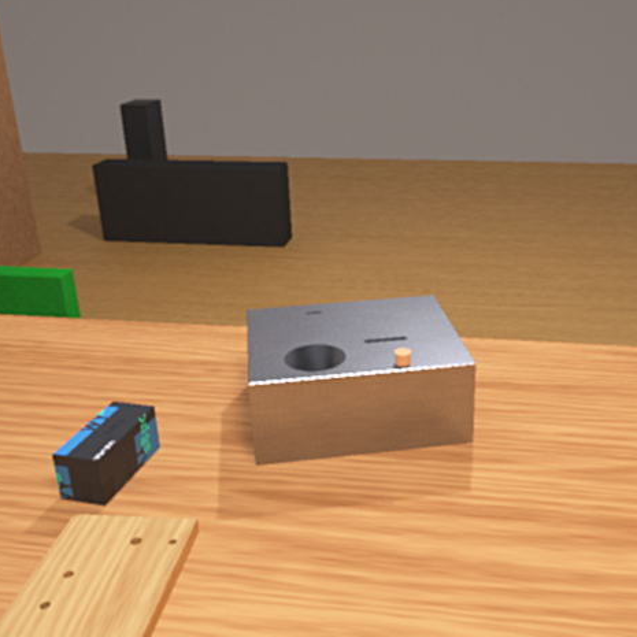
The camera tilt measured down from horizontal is 23 degrees.
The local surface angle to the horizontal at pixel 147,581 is 0 degrees.
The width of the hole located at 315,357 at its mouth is 0.044 m.
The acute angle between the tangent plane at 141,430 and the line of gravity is 1 degree.
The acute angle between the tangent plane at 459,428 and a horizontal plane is 90 degrees.
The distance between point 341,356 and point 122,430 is 0.159 m.
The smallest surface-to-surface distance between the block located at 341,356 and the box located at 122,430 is 0.068 m.
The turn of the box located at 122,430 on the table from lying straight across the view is 71 degrees.
